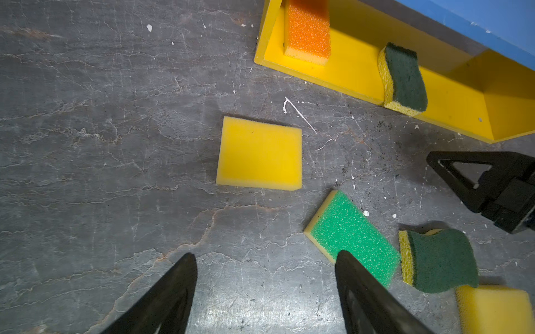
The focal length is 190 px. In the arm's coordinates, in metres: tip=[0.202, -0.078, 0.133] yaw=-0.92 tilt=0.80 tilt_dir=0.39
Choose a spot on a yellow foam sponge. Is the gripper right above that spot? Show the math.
Yellow foam sponge: at (260, 156)
Going straight down, the gripper lands at: (236, 241)
Offset right in the picture: about 0.022 m
Offset up in the picture: about 0.088 m
Picture right, in the arm's axes = (cos(yaw), sin(yaw)) = (cos(-0.92), sin(-0.92)) = (0.606, -0.796)
Picture up, in the arm's axes = (-sin(yaw), cos(yaw)) = (0.796, 0.606)
Move = offset right * picture right + offset up * picture up = 0.022 * (0.606, -0.796) + 0.088 * (0.796, 0.606) = (0.083, 0.036) m
Goal = tip + move = (0.202, -0.078) + (0.083, 0.036) = (0.285, -0.042) m
Length of the move = sqrt(0.083^2 + 0.036^2) = 0.090 m
Lined up (within 0.02 m)? 0.090 >= 0.02, so no
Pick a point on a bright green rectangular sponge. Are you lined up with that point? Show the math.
Bright green rectangular sponge: at (338, 230)
Going straight down, the gripper lands at: (236, 241)
Offset right in the picture: about 0.124 m
Offset up in the picture: about 0.009 m
Picture right, in the arm's axes = (cos(yaw), sin(yaw)) = (cos(-0.92), sin(-0.92)) = (0.606, -0.796)
Picture up, in the arm's axes = (-sin(yaw), cos(yaw)) = (0.796, 0.606)
Move = offset right * picture right + offset up * picture up = 0.124 * (0.606, -0.796) + 0.009 * (0.796, 0.606) = (0.082, -0.093) m
Goal = tip + move = (0.202, -0.078) + (0.082, -0.093) = (0.284, -0.171) m
Length of the move = sqrt(0.082^2 + (-0.093)^2) = 0.124 m
Lined up (within 0.02 m)? 0.124 >= 0.02, so no
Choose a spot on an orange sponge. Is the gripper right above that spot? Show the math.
Orange sponge: at (307, 27)
Going straight down, the gripper lands at: (236, 241)
Offset right in the picture: about 0.092 m
Offset up in the picture: about 0.282 m
Picture right, in the arm's axes = (cos(yaw), sin(yaw)) = (cos(-0.92), sin(-0.92)) = (0.606, -0.796)
Picture up, in the arm's axes = (-sin(yaw), cos(yaw)) = (0.796, 0.606)
Move = offset right * picture right + offset up * picture up = 0.092 * (0.606, -0.796) + 0.282 * (0.796, 0.606) = (0.280, 0.098) m
Goal = tip + move = (0.202, -0.078) + (0.280, 0.098) = (0.482, 0.020) m
Length of the move = sqrt(0.280^2 + 0.098^2) = 0.297 m
Lined up (within 0.02 m)? 0.297 >= 0.02, so no
